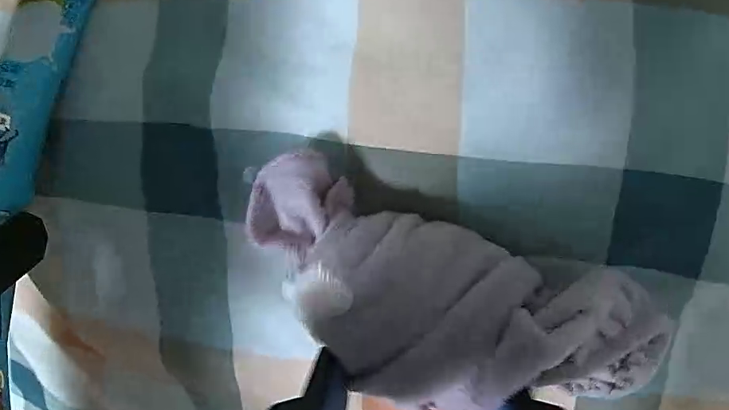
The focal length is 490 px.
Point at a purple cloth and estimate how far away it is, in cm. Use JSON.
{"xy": [429, 315], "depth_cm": 11.3}
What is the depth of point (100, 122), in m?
0.147
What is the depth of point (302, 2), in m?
0.125
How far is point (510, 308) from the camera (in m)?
0.113
